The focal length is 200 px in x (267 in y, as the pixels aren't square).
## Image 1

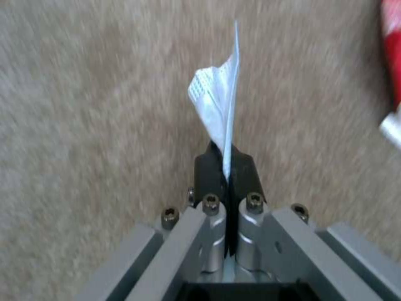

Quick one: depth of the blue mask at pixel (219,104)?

12.6cm

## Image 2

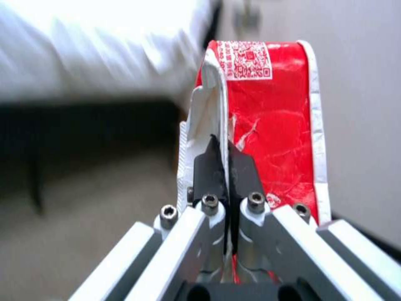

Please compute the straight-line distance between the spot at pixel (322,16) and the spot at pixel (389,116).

46.9cm

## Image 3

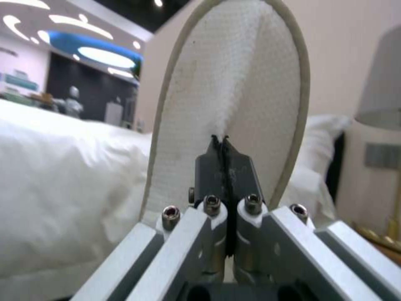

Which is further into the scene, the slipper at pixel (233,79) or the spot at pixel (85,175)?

the spot at pixel (85,175)

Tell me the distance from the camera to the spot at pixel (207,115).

15.0cm

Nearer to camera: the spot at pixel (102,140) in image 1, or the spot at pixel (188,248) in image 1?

the spot at pixel (188,248) in image 1

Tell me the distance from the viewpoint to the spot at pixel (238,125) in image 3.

14.7cm

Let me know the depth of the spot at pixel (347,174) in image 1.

15.2cm

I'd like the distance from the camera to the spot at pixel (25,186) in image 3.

32.1cm

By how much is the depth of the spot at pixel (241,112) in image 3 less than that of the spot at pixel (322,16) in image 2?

87.3cm

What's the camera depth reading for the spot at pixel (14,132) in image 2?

62.0cm

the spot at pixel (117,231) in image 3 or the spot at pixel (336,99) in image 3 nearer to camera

the spot at pixel (117,231) in image 3

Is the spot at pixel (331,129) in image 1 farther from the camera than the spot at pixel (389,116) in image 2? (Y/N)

N

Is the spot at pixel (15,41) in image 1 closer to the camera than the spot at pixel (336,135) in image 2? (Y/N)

Y

